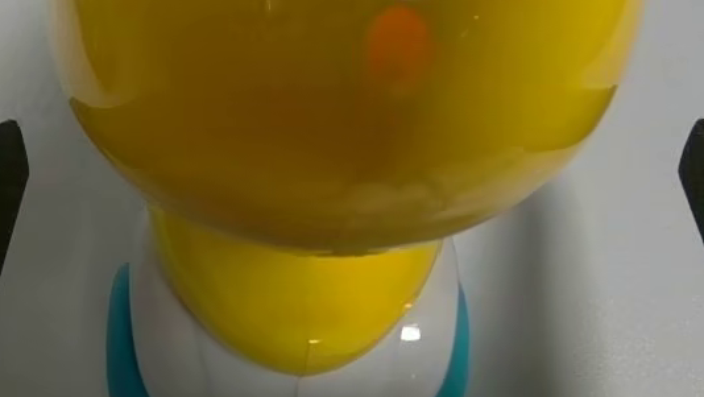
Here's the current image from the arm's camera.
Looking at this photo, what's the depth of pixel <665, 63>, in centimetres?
It's about 18.5 cm away.
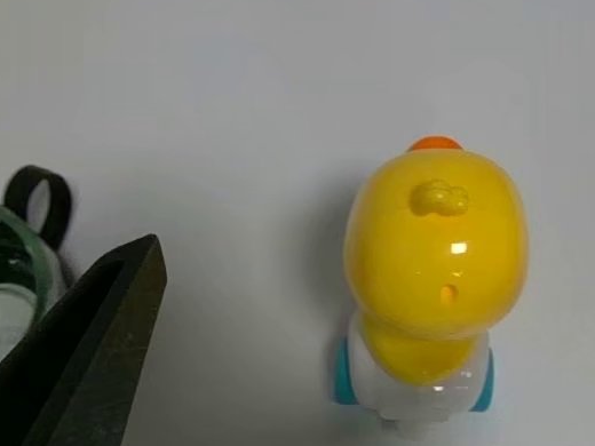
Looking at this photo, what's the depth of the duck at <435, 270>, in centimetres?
It's about 17.1 cm away.
